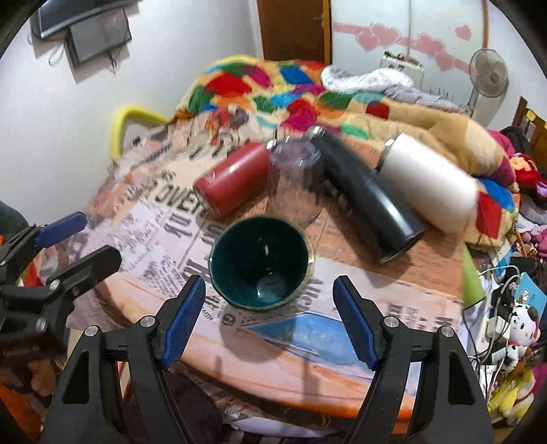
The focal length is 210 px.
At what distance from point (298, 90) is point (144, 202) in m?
0.70

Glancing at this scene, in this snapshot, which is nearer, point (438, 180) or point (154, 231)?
point (438, 180)

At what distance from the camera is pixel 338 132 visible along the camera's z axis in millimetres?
522

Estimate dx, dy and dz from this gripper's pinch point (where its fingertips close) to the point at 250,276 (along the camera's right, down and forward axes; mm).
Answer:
(-16, 13, 71)

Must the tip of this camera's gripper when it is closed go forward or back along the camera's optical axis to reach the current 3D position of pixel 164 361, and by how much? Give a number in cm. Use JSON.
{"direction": "back", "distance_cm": 7.3}

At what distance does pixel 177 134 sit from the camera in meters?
0.65

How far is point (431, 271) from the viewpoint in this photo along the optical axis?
192mm

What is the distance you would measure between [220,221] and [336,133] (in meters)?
0.43

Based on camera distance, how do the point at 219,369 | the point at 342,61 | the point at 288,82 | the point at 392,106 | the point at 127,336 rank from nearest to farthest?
1. the point at 127,336
2. the point at 219,369
3. the point at 392,106
4. the point at 288,82
5. the point at 342,61

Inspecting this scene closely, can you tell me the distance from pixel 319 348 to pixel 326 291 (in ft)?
0.20

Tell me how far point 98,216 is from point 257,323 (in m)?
0.47

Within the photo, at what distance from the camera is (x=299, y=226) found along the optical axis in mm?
255

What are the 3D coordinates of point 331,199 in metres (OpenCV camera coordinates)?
(0.086, -0.034, 0.270)

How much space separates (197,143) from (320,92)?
48.2 cm

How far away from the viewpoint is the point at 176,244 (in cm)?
26.5

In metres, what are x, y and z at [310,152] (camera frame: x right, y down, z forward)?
(0.046, -0.077, 0.210)

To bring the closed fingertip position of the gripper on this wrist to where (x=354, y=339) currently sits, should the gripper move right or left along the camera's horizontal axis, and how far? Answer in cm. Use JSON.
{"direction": "right", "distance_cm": 3.7}

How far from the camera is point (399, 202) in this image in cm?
18.5

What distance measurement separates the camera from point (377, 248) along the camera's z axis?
0.19 meters

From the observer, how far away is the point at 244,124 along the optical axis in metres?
0.49

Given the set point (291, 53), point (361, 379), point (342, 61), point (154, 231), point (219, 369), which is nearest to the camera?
point (361, 379)

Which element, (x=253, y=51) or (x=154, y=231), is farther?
(x=253, y=51)

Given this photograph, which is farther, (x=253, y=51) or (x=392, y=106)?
(x=253, y=51)

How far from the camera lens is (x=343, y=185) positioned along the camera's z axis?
222 millimetres

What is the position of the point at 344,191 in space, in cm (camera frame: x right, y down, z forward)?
(8.7, -3.8, 22.1)

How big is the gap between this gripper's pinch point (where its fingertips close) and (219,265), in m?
0.04

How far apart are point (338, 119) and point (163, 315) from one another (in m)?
0.66
